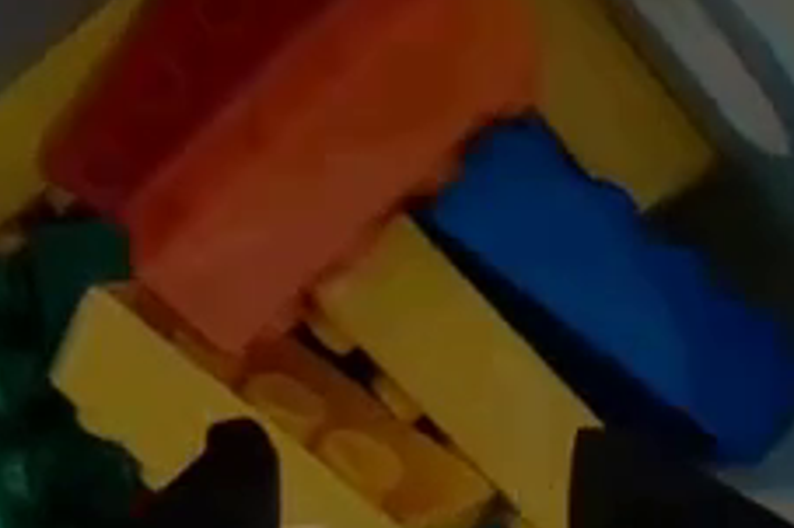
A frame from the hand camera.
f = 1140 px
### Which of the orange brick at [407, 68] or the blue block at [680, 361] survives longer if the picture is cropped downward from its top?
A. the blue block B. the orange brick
A

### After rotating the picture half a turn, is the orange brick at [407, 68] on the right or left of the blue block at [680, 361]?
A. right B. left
A

